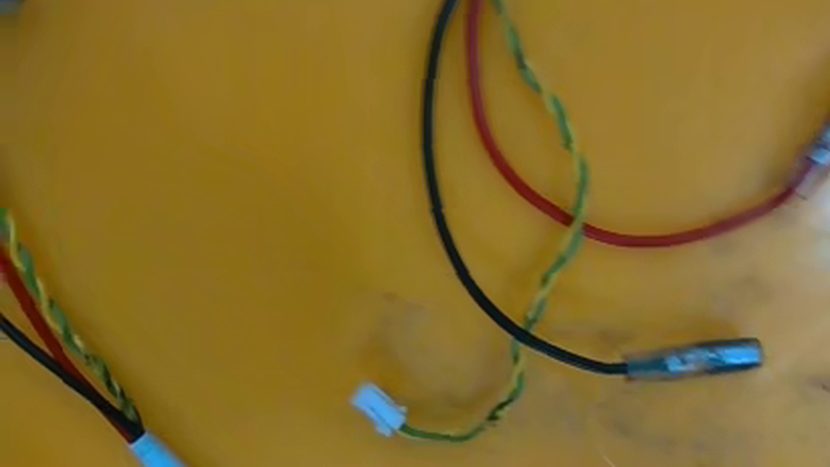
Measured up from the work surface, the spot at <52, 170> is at 0.0 cm.
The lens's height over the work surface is 12.3 cm.
